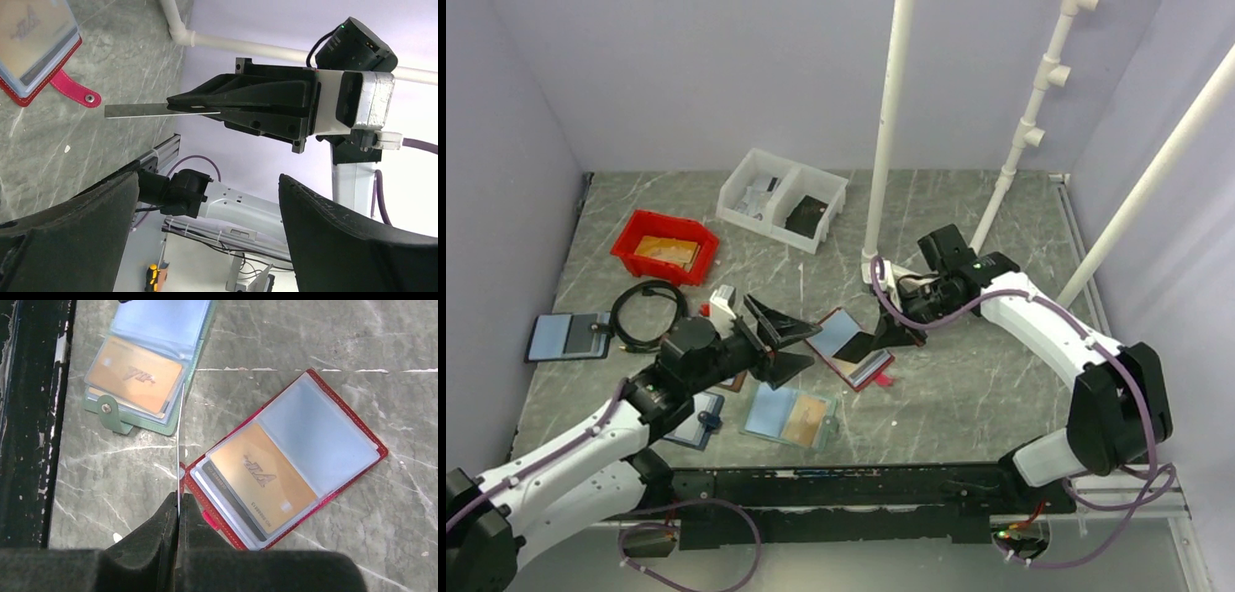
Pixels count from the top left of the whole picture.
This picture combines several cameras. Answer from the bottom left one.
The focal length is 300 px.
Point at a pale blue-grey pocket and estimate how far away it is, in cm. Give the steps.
Location: (317, 429)
Edge pixels: (283, 393), (353, 478)
Apparent size = sqrt((353 - 283)^2 + (478 - 393)^2) = 110 px
True size: about 9.4 cm
Distance from the camera = focal length * true size / apparent size = 300 * 9.4 / 110 = 25.6 cm
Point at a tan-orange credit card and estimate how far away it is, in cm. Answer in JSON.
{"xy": [260, 474], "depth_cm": 26.5}
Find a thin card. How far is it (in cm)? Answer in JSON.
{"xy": [178, 464], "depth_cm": 28.8}
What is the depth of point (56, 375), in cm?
32.2
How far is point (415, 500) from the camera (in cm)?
25.7
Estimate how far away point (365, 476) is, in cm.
26.5
